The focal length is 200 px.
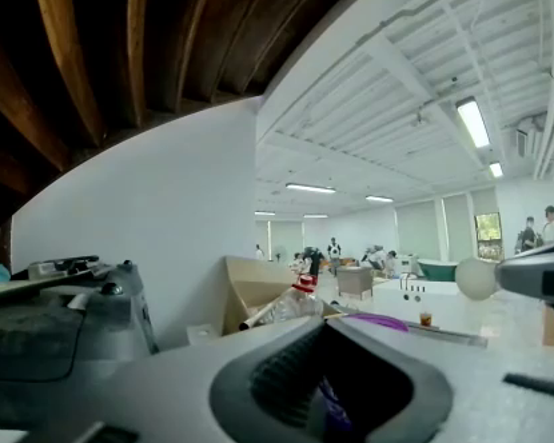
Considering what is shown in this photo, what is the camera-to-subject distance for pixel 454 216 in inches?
153.44

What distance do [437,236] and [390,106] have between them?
4.039m

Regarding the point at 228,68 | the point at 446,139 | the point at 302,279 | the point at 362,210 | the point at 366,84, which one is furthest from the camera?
the point at 362,210

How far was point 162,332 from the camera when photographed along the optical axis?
3.977 feet

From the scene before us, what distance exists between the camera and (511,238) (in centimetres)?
274.4

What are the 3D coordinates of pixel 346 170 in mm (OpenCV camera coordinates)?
(1307, -1002, 3622)

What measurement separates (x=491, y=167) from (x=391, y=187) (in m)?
2.324

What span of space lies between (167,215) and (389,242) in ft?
16.170

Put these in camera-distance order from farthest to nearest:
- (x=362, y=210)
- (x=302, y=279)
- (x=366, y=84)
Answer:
(x=362, y=210), (x=366, y=84), (x=302, y=279)

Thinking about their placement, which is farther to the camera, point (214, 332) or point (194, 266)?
point (194, 266)

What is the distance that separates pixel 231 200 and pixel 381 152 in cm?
259.9

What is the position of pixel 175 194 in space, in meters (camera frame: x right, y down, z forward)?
(-0.701, -0.182, 1.365)

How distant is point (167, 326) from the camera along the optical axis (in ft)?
4.062

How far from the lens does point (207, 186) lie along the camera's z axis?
148.6 centimetres

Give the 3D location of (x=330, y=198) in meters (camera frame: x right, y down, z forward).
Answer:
(1.323, -0.593, 4.891)

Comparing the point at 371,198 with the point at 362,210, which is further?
the point at 362,210

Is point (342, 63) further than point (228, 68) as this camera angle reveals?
No

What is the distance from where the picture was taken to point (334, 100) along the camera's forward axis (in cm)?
181.1

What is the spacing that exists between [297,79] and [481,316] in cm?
391.9

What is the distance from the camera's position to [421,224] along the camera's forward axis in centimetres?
437.2

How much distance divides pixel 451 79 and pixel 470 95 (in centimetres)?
23.9

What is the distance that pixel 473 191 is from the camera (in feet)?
11.925

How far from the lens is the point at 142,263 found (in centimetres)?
122.1
